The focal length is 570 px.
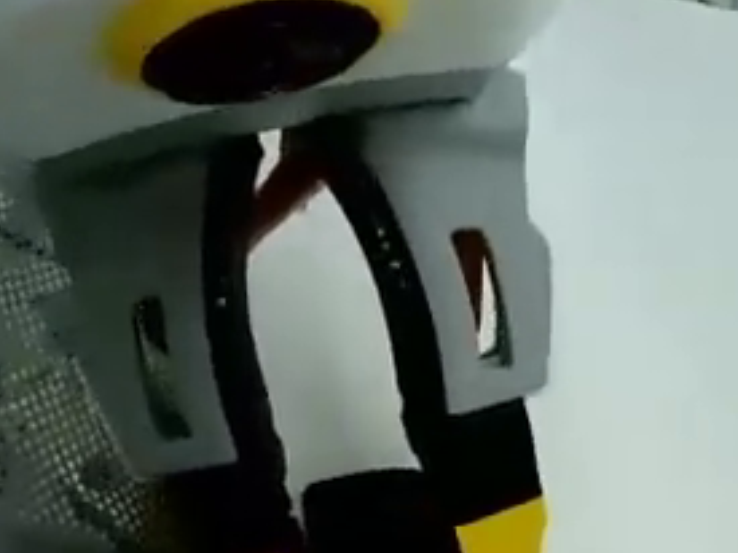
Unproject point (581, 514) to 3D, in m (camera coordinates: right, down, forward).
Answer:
(0.070, 0.075, 0.164)

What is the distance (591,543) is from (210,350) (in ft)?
0.439

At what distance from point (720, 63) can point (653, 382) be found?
416mm

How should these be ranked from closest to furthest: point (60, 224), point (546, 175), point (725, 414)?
point (60, 224) → point (725, 414) → point (546, 175)

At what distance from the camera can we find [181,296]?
0.103 meters

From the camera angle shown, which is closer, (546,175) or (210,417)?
(210,417)

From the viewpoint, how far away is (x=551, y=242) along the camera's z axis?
0.258m

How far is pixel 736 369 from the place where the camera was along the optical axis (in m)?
0.200

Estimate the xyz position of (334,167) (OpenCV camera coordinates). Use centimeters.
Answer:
(-0.7, -2.1, 10.8)

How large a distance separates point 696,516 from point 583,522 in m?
0.043

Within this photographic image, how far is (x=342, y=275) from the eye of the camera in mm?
253

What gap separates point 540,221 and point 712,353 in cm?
10.3

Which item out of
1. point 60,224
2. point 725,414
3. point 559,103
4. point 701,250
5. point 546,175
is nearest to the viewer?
point 60,224

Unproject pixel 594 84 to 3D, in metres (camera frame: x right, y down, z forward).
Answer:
(0.160, -0.152, 0.386)

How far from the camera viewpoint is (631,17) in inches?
20.43

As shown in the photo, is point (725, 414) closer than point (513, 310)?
No

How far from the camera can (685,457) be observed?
0.573 ft

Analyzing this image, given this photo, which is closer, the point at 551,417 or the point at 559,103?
the point at 551,417

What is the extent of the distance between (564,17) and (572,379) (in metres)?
0.442

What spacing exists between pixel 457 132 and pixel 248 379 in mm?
64

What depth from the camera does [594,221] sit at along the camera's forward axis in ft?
0.882

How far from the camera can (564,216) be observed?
272 millimetres

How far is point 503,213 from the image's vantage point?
0.343 feet
